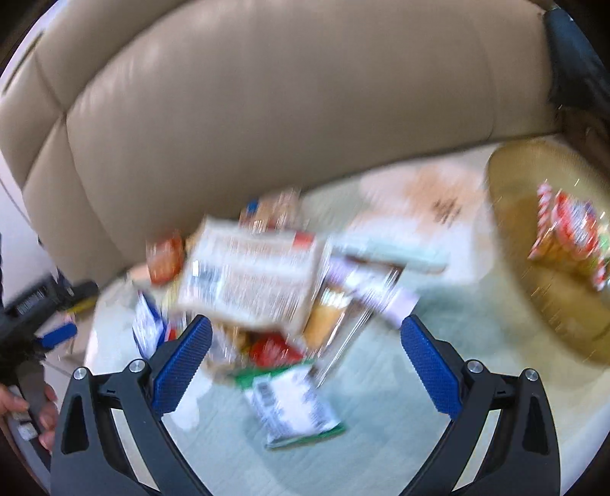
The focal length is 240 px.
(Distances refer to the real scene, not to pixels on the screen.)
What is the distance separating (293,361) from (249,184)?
222 millimetres

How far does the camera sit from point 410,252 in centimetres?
21.0

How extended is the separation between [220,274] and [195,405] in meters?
0.145

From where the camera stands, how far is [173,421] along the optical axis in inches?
6.86

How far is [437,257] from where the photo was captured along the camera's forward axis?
0.198m

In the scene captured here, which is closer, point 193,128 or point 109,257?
point 193,128

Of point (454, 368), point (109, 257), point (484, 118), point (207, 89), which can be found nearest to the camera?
point (454, 368)

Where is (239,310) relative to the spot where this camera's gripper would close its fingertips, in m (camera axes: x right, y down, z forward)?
(-0.050, 0.007, 0.035)

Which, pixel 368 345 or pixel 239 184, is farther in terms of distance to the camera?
pixel 239 184

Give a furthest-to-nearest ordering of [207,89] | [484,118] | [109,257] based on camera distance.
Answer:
[109,257] > [484,118] > [207,89]

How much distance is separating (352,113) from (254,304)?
0.234 meters

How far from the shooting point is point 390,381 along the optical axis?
0.153 meters

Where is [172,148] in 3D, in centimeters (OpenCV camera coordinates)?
(-16.7, -12.7, 23.8)

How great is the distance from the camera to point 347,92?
22.1 centimetres

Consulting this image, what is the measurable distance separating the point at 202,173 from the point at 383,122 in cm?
23.9

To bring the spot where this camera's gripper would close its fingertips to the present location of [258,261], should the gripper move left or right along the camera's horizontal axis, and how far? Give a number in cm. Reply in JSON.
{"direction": "left", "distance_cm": 3.9}

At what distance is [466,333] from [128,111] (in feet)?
1.412

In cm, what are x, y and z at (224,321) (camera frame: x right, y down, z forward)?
(-6.1, 5.2, 16.2)

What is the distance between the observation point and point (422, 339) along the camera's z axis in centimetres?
8.5

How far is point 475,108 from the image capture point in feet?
0.756

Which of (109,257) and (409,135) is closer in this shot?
(409,135)

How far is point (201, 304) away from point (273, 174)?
189 millimetres

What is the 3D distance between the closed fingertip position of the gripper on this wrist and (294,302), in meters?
0.043

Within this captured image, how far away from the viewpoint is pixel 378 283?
0.191 m

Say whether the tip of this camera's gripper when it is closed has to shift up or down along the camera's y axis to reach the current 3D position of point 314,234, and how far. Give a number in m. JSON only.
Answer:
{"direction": "up", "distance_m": 0.055}

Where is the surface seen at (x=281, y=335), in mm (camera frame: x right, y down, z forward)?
(-20, 71, 188)

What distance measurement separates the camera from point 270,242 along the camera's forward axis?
0.629ft
